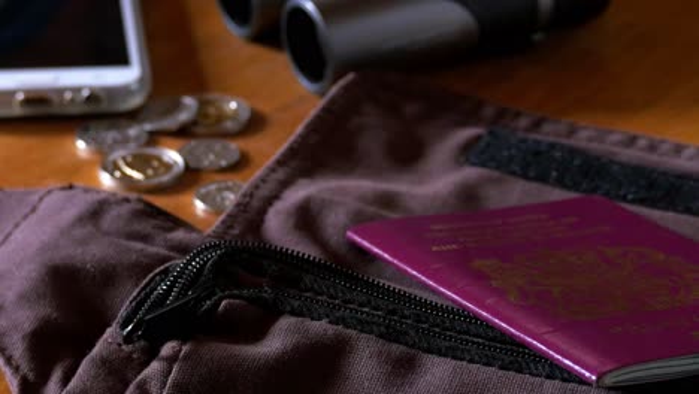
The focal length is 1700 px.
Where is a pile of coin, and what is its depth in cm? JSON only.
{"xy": [169, 161], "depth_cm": 58.6}
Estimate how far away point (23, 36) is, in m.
0.630
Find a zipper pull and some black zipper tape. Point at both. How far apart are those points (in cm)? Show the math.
Zipper pull: pixel (169, 318), depth ≈ 47.1 cm
Black zipper tape: pixel (317, 300), depth ≈ 48.8 cm
Difference across the image ≈ 4.1 cm
Depth difference = 48.8 - 47.1 = 1.7 cm
Total distance = √(difference across the image² + depth difference²) = √(4.1² + 1.7²) = 4.4 cm
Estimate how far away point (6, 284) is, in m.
0.500
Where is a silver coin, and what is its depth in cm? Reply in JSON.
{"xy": [142, 169], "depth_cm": 57.9}
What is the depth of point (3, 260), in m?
0.512
